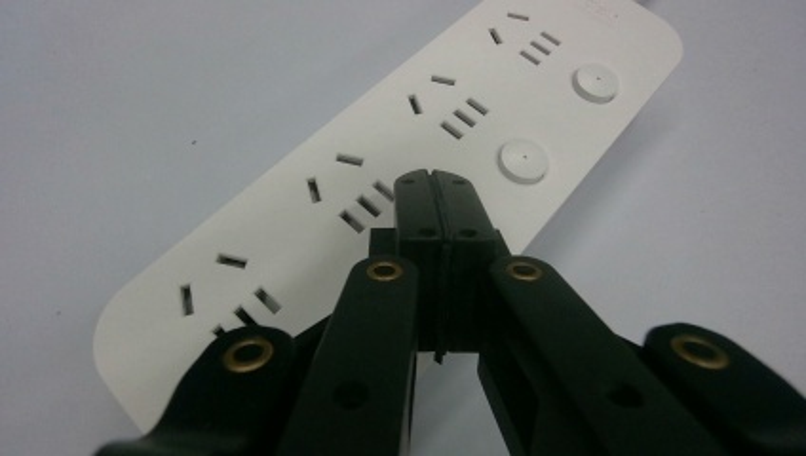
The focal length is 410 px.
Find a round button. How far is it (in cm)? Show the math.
Pixel: (521, 160)
Opposite edges: (498, 162), (548, 162)
Size in pixels = 548 − 498 = 50 px
Actual size ≈ 1.5 cm
Depth = focal length × actual size ÷ size in pixels = 410 × 1.5 ÷ 50 = 12.3 cm
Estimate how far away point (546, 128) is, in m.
0.13
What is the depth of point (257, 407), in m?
0.05
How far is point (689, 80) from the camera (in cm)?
18.5
